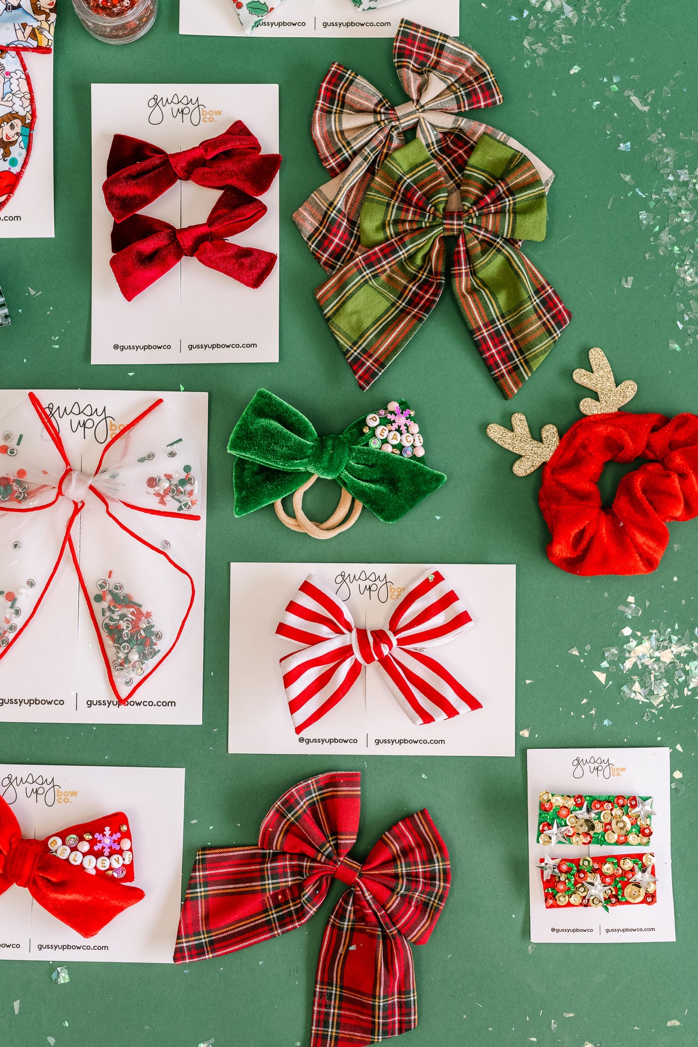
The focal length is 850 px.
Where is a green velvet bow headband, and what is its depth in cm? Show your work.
Location: (337, 456)
Endpoints: (228, 450), (444, 476)
Size in the image = sqrt((444 - 228)**2 + (476 - 450)**2) = 218 px
Physical size ~ 11.5 cm
Distance = focal length * physical size / size in the image = 850 * 11.5 / 218 = 44.8 cm
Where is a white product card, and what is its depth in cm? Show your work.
Location: (370, 689)
Endpoints: (230, 659), (513, 666)
Size in the image = sqrt((513 - 230)**2 + (666 - 659)**2) = 283 px
Physical size ~ 15.4 cm
Distance = focal length * physical size / size in the image = 850 * 15.4 / 283 = 46.3 cm
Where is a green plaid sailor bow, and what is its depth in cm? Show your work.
Location: (420, 264)
Endpoints: (338, 341), (543, 195)
Size in the image = sqrt((543 - 338)**2 + (341 - 195)**2) = 252 px
Physical size ~ 13.5 cm
Distance = focal length * physical size / size in the image = 850 * 13.5 / 252 = 45.5 cm
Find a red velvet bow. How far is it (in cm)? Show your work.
Location: (188, 164)
Endpoints: (107, 179), (278, 156)
Size in the image = sqrt((278 - 107)**2 + (179 - 156)**2) = 173 px
Physical size ~ 9.2 cm
Distance = focal length * physical size / size in the image = 850 * 9.2 / 173 = 45.2 cm
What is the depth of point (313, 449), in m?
0.448
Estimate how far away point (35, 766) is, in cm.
46.5
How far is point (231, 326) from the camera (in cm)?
46.5
